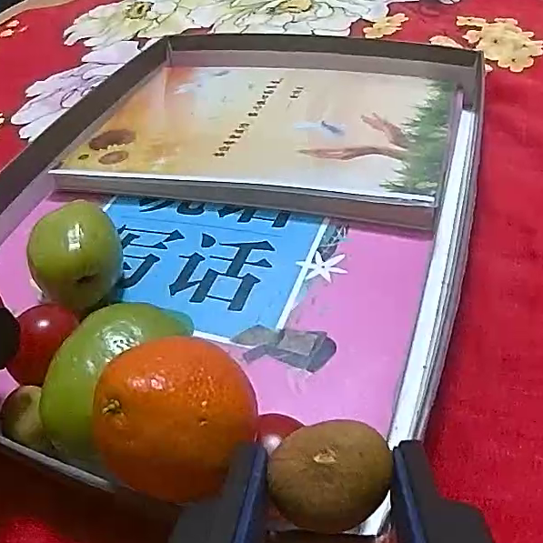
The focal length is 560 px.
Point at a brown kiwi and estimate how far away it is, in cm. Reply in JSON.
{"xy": [331, 475], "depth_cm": 10.9}
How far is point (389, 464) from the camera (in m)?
0.116
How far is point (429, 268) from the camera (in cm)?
21.6
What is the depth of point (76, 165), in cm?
27.1
